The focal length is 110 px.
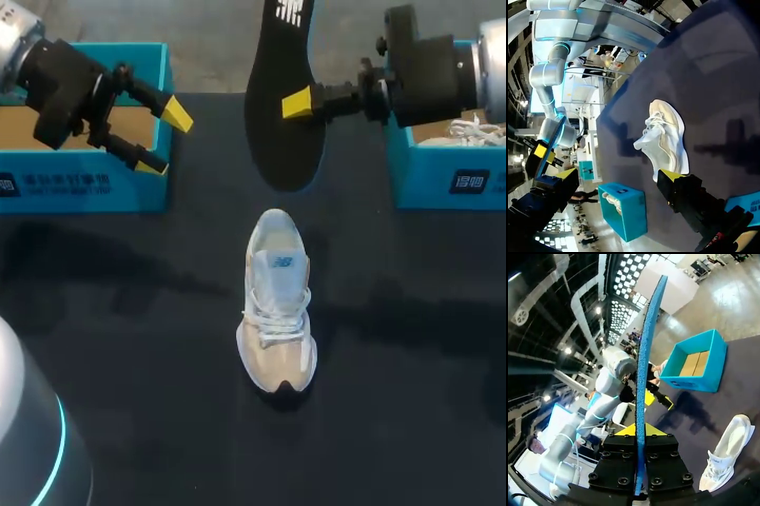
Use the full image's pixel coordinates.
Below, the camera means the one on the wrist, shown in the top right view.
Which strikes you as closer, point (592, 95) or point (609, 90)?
point (609, 90)

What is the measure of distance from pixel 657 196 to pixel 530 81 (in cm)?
79.3

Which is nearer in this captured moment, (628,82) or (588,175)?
(628,82)

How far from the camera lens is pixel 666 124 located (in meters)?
0.336

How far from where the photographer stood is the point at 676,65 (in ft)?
1.171

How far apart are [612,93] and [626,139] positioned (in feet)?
7.305

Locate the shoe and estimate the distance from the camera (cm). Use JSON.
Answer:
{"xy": [667, 139], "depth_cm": 30.5}

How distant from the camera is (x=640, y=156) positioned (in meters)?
0.533

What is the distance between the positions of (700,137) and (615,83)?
248.7cm

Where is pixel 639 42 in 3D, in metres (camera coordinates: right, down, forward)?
(0.061, -0.610, 0.651)

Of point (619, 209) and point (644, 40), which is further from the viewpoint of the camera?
point (644, 40)

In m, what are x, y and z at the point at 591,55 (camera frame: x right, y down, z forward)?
(-1.098, -1.973, 2.478)

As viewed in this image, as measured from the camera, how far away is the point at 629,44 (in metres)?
0.691

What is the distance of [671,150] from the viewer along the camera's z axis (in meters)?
0.294

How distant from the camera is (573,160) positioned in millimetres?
3924

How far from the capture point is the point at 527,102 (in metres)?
4.593

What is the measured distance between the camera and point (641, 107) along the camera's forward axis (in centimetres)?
53.5

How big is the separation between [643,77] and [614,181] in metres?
0.731
